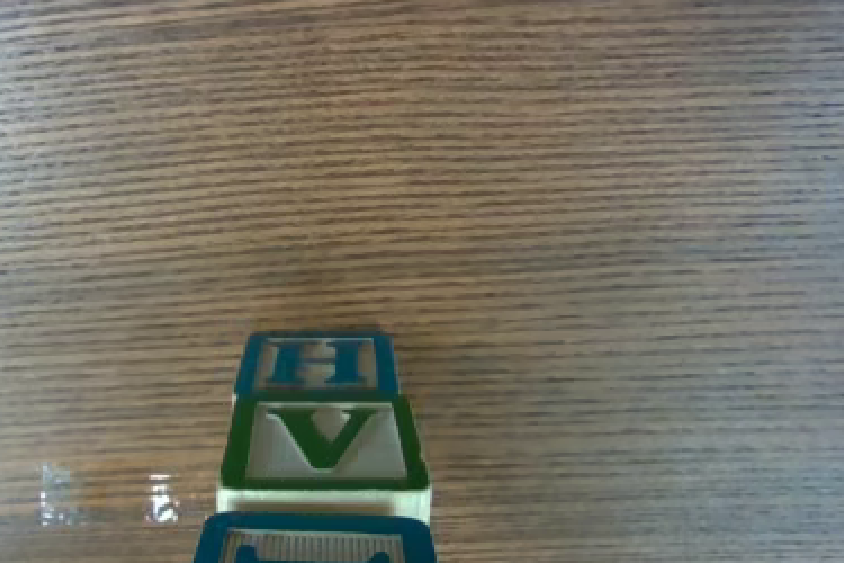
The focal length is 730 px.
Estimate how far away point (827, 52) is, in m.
0.13
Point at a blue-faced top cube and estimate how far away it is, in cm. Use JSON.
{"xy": [325, 361], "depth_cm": 13.3}
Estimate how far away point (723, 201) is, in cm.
14.5
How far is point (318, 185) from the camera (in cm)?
14.3
